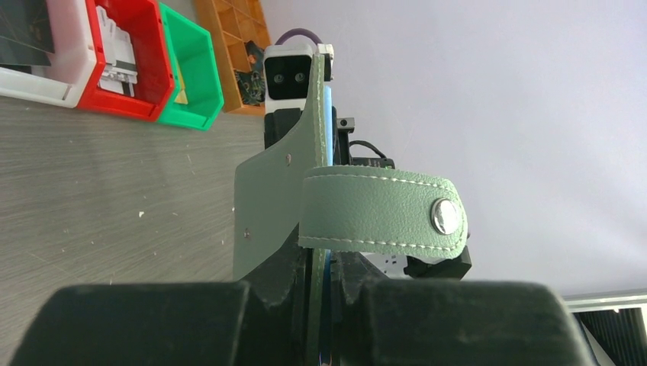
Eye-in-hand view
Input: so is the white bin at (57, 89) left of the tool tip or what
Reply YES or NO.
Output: YES
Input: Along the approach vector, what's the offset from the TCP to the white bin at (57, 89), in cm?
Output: Still 24.1 cm.
